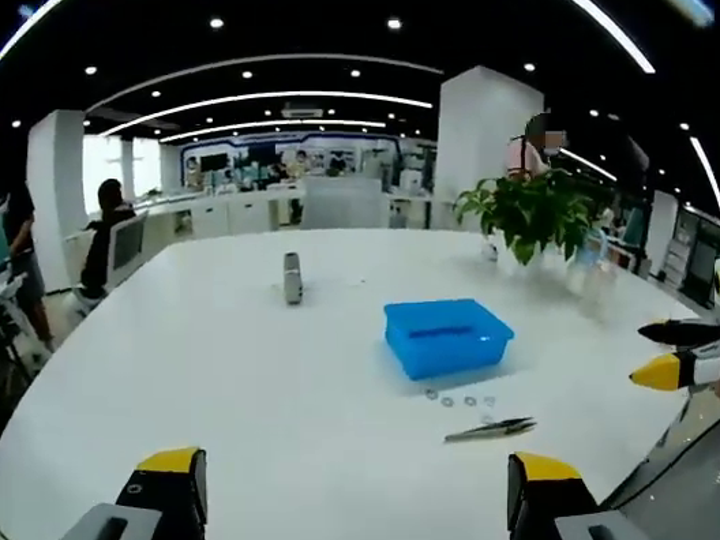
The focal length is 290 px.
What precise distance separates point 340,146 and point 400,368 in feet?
17.130

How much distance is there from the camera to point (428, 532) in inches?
6.26

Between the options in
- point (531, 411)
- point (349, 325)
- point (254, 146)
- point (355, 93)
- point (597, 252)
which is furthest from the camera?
point (254, 146)

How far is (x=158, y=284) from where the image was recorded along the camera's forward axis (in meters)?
0.618

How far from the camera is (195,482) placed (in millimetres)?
62

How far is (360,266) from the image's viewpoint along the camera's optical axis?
2.385 ft

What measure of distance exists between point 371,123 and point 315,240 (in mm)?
5117

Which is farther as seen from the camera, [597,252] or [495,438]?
[597,252]

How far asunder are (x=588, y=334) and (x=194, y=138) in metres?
6.470

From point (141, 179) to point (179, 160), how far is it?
0.926 m

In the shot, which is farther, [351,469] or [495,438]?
[495,438]

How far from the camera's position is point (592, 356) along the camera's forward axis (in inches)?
15.08

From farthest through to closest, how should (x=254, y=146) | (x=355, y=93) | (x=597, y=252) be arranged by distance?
1. (x=254, y=146)
2. (x=355, y=93)
3. (x=597, y=252)

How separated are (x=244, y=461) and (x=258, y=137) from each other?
19.187ft

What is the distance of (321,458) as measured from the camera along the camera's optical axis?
0.766 feet

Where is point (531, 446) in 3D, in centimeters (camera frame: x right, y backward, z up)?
(19.3, -23.4, -18.8)

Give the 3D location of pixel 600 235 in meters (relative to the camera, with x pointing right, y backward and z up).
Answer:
(0.655, -0.587, 0.127)

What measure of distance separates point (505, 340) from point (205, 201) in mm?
2641

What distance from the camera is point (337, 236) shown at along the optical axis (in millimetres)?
988

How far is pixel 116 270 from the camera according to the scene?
113.5 cm

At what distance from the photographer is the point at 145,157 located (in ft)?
13.860

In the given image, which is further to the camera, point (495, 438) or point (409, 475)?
point (495, 438)

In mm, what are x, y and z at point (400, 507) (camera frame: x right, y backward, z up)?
(36, -184, -203)
